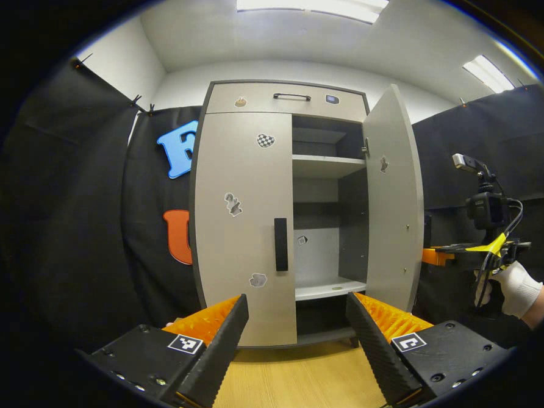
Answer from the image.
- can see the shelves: yes
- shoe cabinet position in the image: (284, 103)
